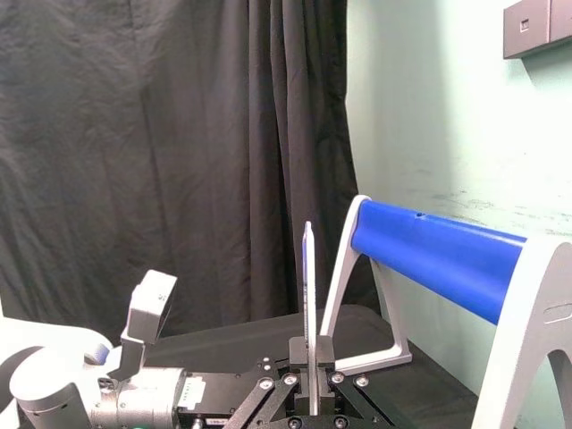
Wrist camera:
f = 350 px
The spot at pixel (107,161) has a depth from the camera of 119.1 cm.
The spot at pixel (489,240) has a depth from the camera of 28.0 cm.
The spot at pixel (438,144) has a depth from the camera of 87.6 cm.
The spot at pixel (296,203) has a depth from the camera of 86.7 cm.
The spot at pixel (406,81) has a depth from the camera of 96.7 cm.
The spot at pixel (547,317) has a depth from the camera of 23.8 cm.
